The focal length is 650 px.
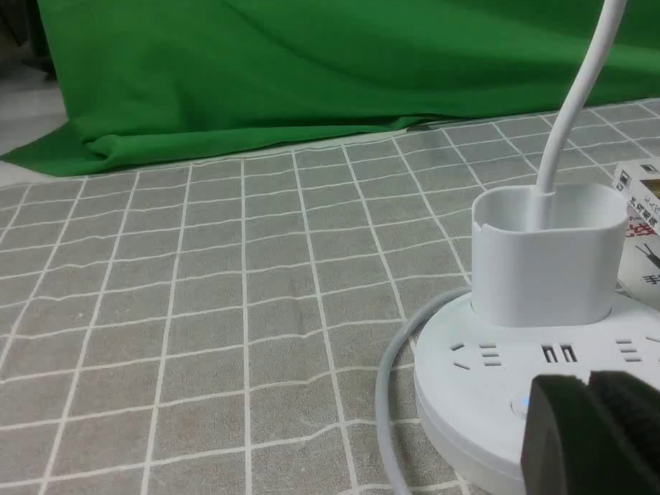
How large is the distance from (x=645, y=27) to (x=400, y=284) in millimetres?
398

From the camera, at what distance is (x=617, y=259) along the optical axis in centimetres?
30.1

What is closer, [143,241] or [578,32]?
[143,241]

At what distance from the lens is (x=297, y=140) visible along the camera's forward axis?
0.63 m

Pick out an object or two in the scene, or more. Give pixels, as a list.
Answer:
- blue-lit button (523,402)

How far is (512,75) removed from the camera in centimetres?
61.8

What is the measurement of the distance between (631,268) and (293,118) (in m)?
0.36

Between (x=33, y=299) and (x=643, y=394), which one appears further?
(x=33, y=299)

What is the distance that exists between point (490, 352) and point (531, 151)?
29.4 centimetres

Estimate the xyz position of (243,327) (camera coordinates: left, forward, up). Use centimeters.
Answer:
(5.2, 39.1, -4.8)

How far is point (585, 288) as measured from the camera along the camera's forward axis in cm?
30.5

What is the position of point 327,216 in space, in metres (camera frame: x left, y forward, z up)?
(0.002, 0.496, 0.023)

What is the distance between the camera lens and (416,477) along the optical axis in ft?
0.94

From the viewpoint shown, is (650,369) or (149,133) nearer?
(650,369)

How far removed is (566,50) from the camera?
1.999 ft

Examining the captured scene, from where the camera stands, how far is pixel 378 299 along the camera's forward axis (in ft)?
1.31

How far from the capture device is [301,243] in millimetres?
467

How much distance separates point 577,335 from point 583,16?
0.41 metres
